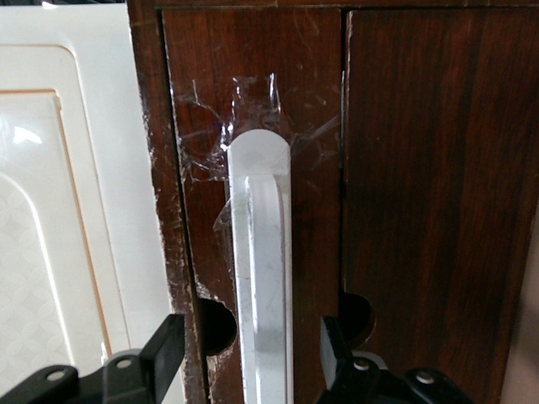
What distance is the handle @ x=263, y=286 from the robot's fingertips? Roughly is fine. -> Approximately 3 cm.
